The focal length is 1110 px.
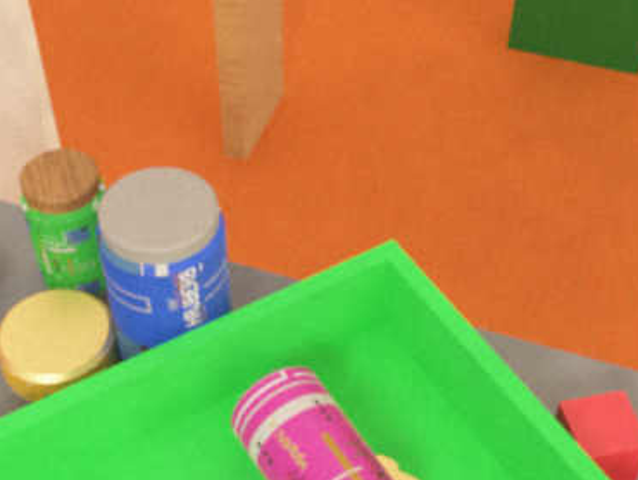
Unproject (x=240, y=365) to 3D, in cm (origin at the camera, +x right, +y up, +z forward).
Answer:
(-5.4, -8.6, 76.2)

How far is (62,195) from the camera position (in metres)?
0.77

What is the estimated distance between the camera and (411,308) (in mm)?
773

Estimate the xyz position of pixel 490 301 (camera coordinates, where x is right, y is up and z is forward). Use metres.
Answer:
(0.318, -0.114, 2.063)

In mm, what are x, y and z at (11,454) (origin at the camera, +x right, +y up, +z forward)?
(-194, -135, 688)

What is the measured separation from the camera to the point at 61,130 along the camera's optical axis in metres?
2.38

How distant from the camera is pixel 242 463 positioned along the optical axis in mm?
744

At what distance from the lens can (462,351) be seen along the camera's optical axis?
0.73 metres

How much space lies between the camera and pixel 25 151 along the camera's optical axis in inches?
67.87

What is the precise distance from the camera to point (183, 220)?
2.315 ft

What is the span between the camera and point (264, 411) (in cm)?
70.0

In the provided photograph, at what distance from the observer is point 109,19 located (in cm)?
265.2
